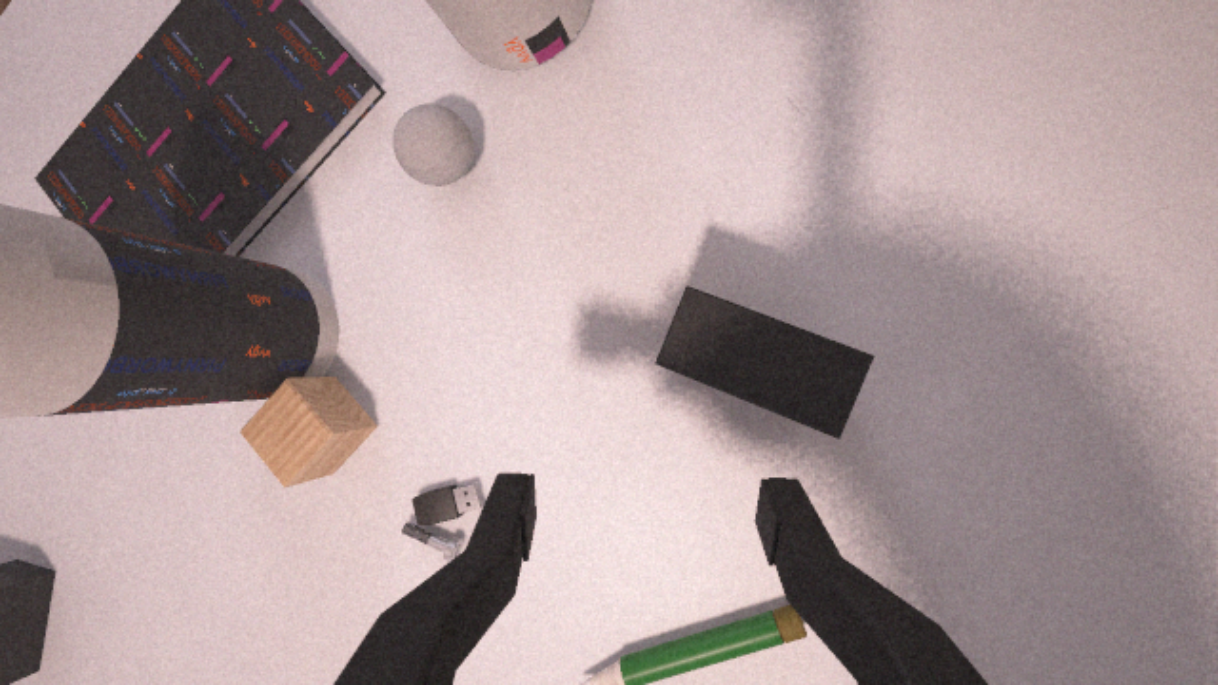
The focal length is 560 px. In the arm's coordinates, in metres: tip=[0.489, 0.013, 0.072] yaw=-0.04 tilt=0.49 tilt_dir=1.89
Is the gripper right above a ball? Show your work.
Ball: at (432, 145)
Going straight down, the gripper lands at: (673, 448)
Error right in the image: about -0.105 m
Error up in the image: about 0.134 m
Image right, in the arm's axes = (cos(yaw), sin(yaw)) = (cos(-0.04), sin(-0.04)) = (0.999, -0.040)
Image up, in the arm's axes = (-sin(yaw), cos(yaw)) = (0.040, 0.999)
Move = error right * image right + error up * image up = -0.105 * (0.999, -0.040) + 0.134 * (0.040, 0.999) = (-0.100, 0.138) m
Target = tip + move = (0.489, 0.013) + (-0.100, 0.138) = (0.389, 0.151) m
Length of the move = sqrt((-0.100)^2 + 0.138^2) = 0.170 m
Lined up (within 0.02 m)? 0.170 >= 0.02, so no
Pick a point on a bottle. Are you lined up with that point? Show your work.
Bottle: at (147, 320)
Going straight down, the gripper lands at: (673, 448)
Error right in the image: about -0.175 m
Error up in the image: about 0.051 m
Image right, in the arm's axes = (cos(yaw), sin(yaw)) = (cos(-0.04), sin(-0.04)) = (0.999, -0.040)
Image up, in the arm's axes = (-sin(yaw), cos(yaw)) = (0.040, 0.999)
Move = error right * image right + error up * image up = -0.175 * (0.999, -0.040) + 0.051 * (0.040, 0.999) = (-0.173, 0.058) m
Target = tip + move = (0.489, 0.013) + (-0.173, 0.058) = (0.316, 0.071) m
Length of the move = sqrt((-0.173)^2 + 0.058^2) = 0.182 m
Lined up (within 0.02 m)? 0.182 >= 0.02, so no
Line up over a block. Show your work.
Block: at (307, 429)
Going straight down, the gripper lands at: (673, 448)
Error right in the image: about -0.163 m
Error up in the image: about 0.006 m
Image right, in the arm's axes = (cos(yaw), sin(yaw)) = (cos(-0.04), sin(-0.04)) = (0.999, -0.040)
Image up, in the arm's axes = (-sin(yaw), cos(yaw)) = (0.040, 0.999)
Move = error right * image right + error up * image up = -0.163 * (0.999, -0.040) + 0.006 * (0.040, 0.999) = (-0.163, 0.013) m
Target = tip + move = (0.489, 0.013) + (-0.163, 0.013) = (0.326, 0.026) m
Length of the move = sqrt((-0.163)^2 + 0.013^2) = 0.164 m
Lined up before moving (within 0.02 m)? 0.164 >= 0.02, so no
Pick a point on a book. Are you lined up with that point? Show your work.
Book: at (212, 124)
Going straight down, the gripper lands at: (673, 448)
Error right in the image: about -0.249 m
Error up in the image: about 0.163 m
Image right, in the arm's axes = (cos(yaw), sin(yaw)) = (cos(-0.04), sin(-0.04)) = (0.999, -0.040)
Image up, in the arm's axes = (-sin(yaw), cos(yaw)) = (0.040, 0.999)
Move = error right * image right + error up * image up = -0.249 * (0.999, -0.040) + 0.163 * (0.040, 0.999) = (-0.242, 0.173) m
Target = tip + move = (0.489, 0.013) + (-0.242, 0.173) = (0.247, 0.186) m
Length of the move = sqrt((-0.242)^2 + 0.173^2) = 0.297 m
Lined up (within 0.02 m)? 0.297 >= 0.02, so no
